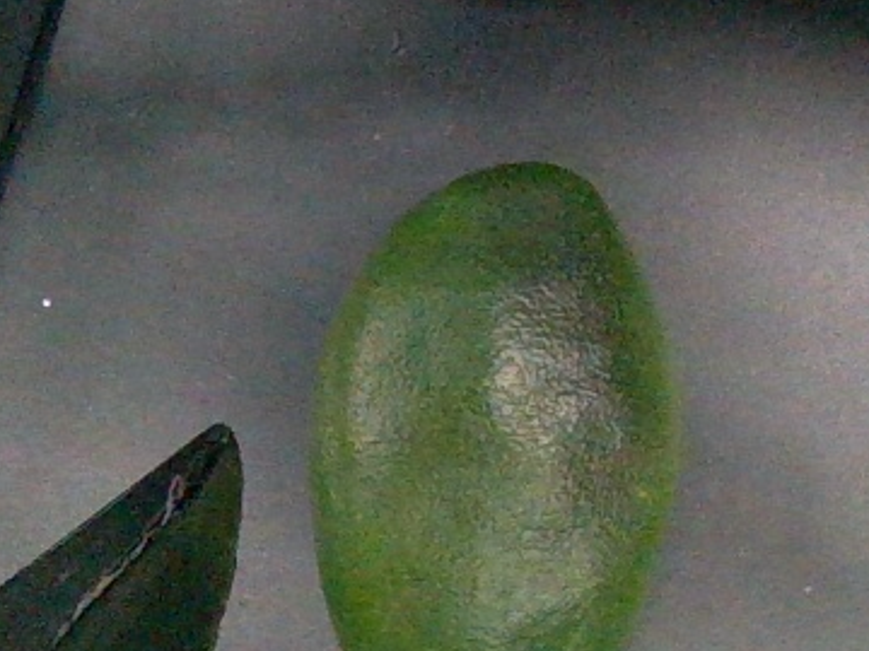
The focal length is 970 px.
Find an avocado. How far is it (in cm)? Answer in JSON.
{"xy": [496, 485], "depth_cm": 12.7}
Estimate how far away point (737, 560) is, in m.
0.176
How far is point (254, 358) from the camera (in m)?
0.190
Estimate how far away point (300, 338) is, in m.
0.189
